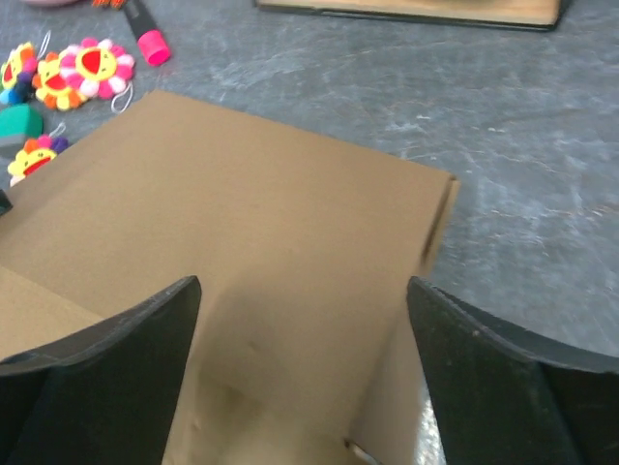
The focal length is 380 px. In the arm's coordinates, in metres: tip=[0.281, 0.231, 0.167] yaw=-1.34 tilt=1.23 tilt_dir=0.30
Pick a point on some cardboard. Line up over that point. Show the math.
Cardboard: pixel (304, 232)
Going straight down, the gripper lands at: (316, 300)
Gap right in the picture ≈ -0.008 m
Gap up in the picture ≈ 0.040 m
Picture right, in the arm's axes = (cos(yaw), sin(yaw)) = (cos(-1.34), sin(-1.34)) = (0.229, -0.973)
Picture up, in the arm's axes = (-sin(yaw), cos(yaw)) = (0.973, 0.229)
Move = gap right × picture right + gap up × picture up = -0.008 × (0.229, -0.973) + 0.040 × (0.973, 0.229) = (0.037, 0.017) m
Goal = tip + move = (0.281, 0.231) + (0.037, 0.017) = (0.318, 0.248) m
Distance to move = √(0.037² + 0.017²) = 0.041 m
Lined up to begin with (within 0.02 m)? 0.041 ≥ 0.02, so no
